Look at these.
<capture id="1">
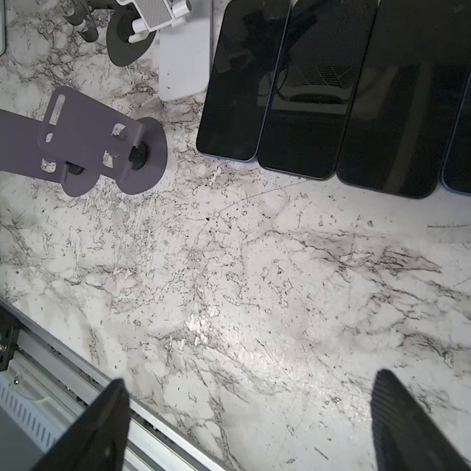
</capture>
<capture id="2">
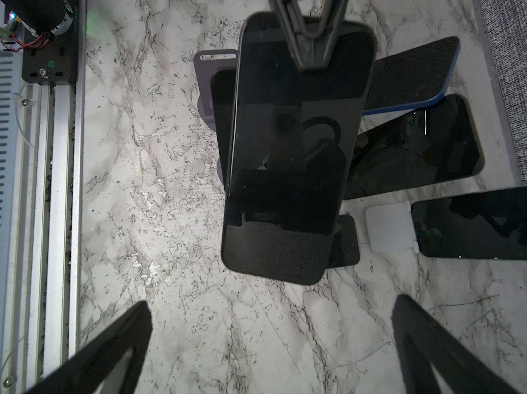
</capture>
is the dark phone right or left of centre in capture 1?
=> right
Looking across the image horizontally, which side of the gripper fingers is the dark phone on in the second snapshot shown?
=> right
